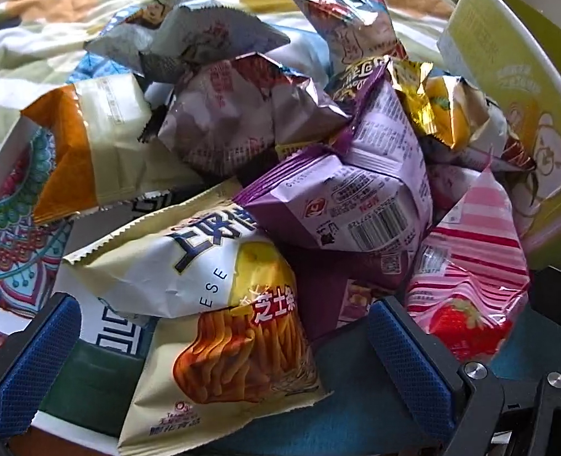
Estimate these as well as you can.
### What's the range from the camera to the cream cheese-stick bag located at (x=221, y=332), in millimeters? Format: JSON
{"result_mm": 120}

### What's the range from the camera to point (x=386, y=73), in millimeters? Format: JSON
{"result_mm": 185}

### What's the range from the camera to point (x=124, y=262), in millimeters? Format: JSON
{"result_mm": 117}

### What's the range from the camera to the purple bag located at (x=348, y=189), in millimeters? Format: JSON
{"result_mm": 144}

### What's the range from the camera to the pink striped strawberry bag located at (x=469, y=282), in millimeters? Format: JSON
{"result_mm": 139}

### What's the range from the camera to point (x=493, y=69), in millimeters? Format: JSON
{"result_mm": 255}

